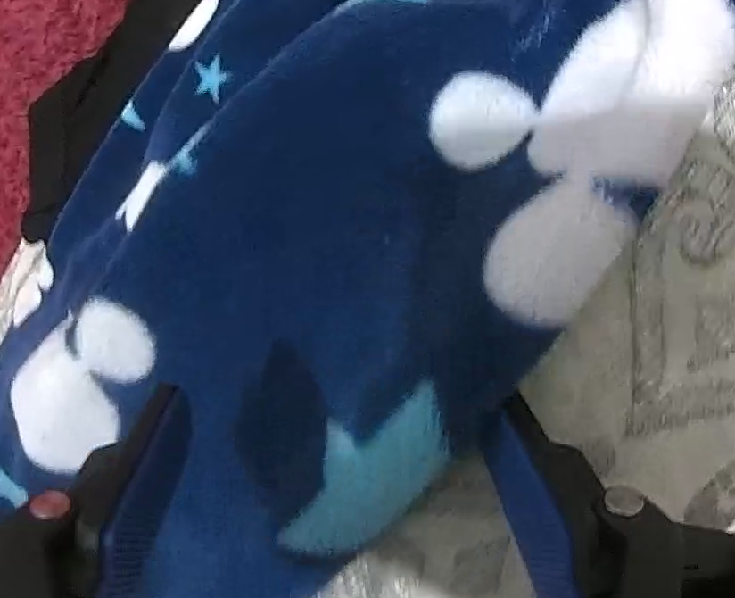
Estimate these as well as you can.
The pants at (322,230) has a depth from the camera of 6.0 in.
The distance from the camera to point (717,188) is 4.3 in.
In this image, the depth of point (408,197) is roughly 5.6 in.
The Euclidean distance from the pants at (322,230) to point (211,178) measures 1.7 in.
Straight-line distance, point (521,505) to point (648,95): 3.3 in.
